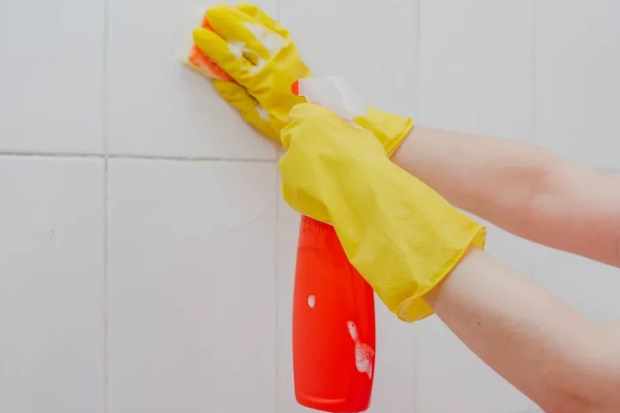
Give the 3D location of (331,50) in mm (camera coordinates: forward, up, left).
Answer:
(966, 200, -28)

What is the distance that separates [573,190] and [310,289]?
32 cm

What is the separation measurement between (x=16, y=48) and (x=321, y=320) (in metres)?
0.43

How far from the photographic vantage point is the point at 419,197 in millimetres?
655

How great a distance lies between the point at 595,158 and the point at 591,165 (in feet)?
0.05

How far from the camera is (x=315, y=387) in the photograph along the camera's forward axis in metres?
0.77

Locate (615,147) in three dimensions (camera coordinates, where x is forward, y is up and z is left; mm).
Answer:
(1238, 98, -504)

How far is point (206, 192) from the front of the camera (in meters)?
0.89

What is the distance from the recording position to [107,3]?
835mm

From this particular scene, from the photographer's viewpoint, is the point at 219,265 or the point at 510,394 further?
the point at 510,394

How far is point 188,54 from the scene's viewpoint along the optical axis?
2.84 feet

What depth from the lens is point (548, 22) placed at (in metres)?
1.16

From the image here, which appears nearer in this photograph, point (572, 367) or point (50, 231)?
point (572, 367)

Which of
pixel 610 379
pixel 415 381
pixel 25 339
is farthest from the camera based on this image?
pixel 415 381

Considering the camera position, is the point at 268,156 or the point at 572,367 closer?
the point at 572,367

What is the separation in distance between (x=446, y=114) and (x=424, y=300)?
472mm

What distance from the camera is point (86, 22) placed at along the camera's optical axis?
2.70 feet

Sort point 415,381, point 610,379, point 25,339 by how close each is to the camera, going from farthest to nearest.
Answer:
point 415,381, point 25,339, point 610,379

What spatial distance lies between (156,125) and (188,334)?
25 cm

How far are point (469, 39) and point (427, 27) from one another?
79 millimetres

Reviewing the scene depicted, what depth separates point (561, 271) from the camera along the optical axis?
1173mm

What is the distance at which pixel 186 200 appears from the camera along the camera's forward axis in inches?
34.6

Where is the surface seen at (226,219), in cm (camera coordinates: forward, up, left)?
(90, -2, 10)
